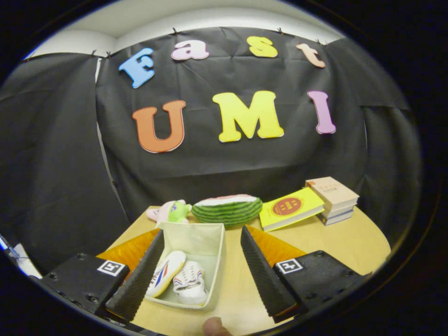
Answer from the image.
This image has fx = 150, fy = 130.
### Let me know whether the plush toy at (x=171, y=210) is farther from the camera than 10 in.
yes

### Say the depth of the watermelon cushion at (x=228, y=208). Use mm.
543 mm

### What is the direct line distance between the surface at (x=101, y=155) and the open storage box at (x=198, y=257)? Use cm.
90.7 cm

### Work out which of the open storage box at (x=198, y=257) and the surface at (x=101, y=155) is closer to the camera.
the open storage box at (x=198, y=257)

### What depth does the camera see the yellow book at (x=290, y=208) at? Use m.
0.557 m

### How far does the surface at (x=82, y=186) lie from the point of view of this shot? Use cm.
55.8 cm

